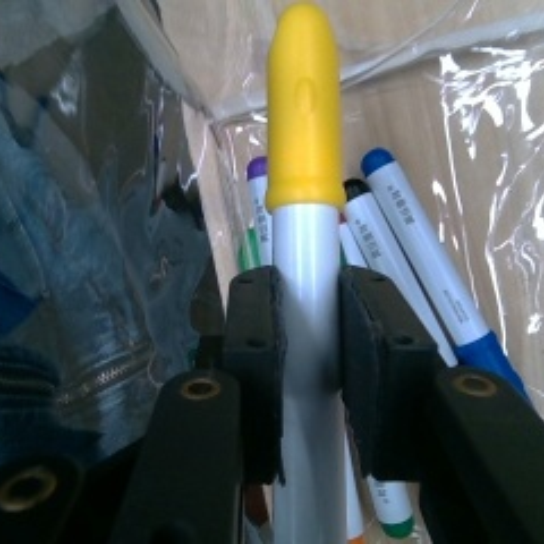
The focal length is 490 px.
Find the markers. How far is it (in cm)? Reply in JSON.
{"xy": [420, 261], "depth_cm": 20.4}
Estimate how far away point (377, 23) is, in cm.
22.3
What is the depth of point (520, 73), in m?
0.214
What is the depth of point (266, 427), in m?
0.077
